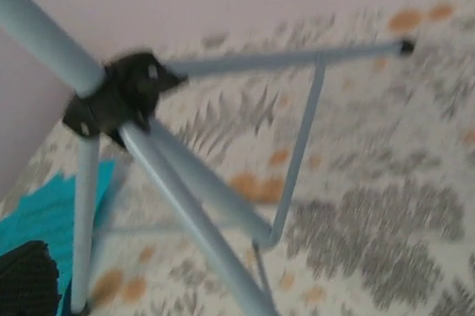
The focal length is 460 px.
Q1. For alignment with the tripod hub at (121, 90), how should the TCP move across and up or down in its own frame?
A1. Move the gripper 8.5 cm to the left and 2.1 cm down.

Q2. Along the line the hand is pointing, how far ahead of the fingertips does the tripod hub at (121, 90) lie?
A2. Around 14.0 cm forward.

